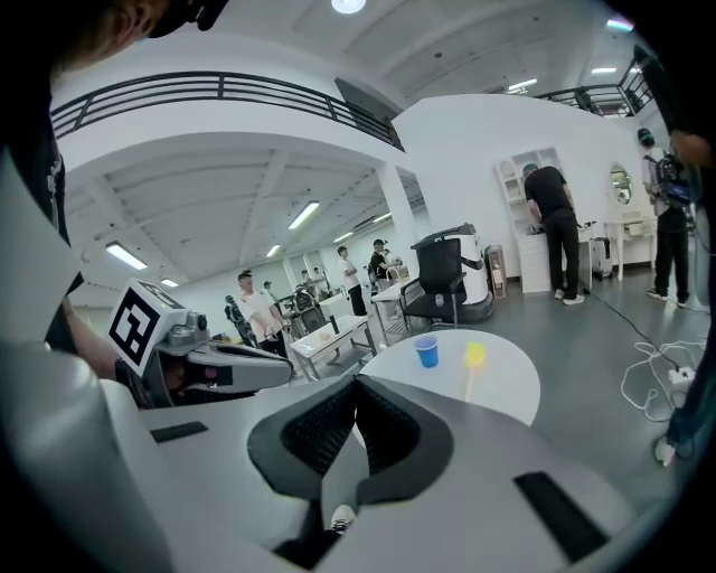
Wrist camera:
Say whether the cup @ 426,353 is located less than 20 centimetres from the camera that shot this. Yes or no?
No.
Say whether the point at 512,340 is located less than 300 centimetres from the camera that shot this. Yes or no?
Yes.
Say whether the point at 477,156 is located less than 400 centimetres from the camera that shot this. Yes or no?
Yes.
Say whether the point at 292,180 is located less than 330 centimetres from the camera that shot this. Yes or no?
Yes.
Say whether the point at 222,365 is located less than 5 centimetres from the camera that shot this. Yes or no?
No.
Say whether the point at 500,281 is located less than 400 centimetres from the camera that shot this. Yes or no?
Yes.
